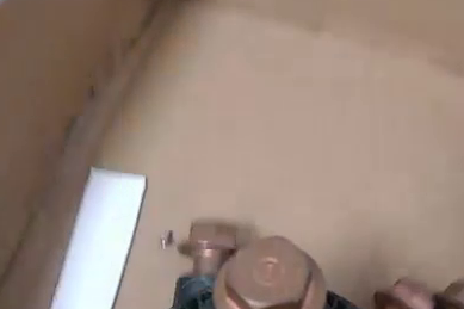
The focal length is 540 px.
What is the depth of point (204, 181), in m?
0.192
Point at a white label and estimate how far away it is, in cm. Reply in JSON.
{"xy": [98, 245], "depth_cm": 17.7}
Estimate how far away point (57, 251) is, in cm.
17.5
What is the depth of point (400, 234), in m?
0.195
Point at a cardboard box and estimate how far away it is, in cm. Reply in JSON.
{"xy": [305, 117], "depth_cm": 21.0}
